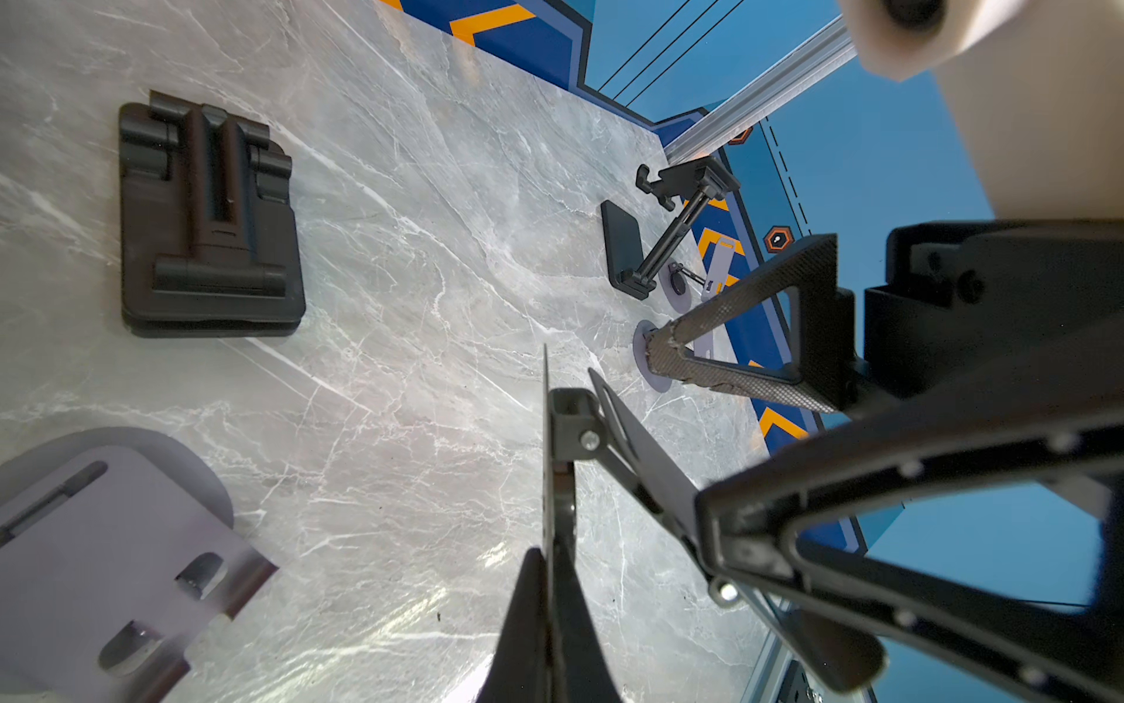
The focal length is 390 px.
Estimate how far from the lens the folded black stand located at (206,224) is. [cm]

18.3 centimeters

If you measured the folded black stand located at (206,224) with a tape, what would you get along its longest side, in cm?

11.1 centimeters

